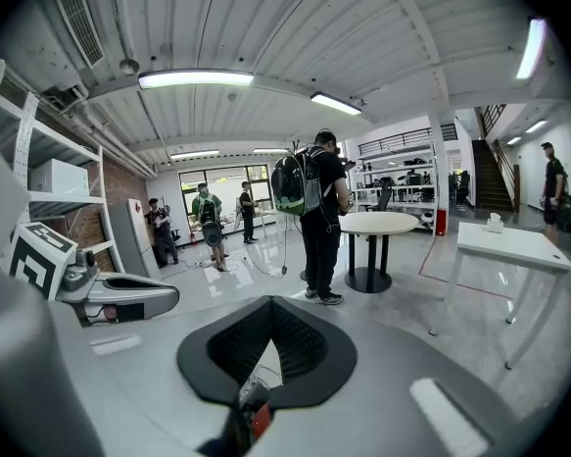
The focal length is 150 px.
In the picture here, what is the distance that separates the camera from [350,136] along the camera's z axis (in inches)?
149.51

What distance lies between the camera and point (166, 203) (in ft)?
13.462

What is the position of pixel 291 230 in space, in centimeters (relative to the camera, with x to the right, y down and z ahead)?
(18.0, 7.4, 447.3)

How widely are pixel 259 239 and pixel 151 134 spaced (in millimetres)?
3576

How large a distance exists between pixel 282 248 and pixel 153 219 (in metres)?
3.119

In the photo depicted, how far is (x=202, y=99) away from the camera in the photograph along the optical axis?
5.484ft

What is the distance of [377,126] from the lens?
10.014ft

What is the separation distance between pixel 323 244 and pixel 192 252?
3.836 m

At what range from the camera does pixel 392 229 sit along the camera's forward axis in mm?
1027

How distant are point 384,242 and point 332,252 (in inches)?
31.97

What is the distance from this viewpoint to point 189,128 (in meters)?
2.342

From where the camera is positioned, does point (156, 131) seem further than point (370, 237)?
Yes

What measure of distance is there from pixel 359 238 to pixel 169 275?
3.934 metres

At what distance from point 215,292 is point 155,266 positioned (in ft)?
4.583

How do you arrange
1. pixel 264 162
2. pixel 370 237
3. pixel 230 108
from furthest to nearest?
1. pixel 264 162
2. pixel 230 108
3. pixel 370 237

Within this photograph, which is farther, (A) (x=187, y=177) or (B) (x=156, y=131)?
(A) (x=187, y=177)

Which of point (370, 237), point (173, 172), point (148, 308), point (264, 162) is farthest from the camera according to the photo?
point (264, 162)

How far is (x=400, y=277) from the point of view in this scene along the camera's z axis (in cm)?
148.7

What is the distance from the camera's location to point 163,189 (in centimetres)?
401.5

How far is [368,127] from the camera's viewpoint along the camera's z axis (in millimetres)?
3267

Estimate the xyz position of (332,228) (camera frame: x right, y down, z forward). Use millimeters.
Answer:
(362, 3, 1117)

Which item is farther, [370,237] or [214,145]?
[214,145]

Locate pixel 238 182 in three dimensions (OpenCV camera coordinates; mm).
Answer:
(-1796, -1765, 5390)
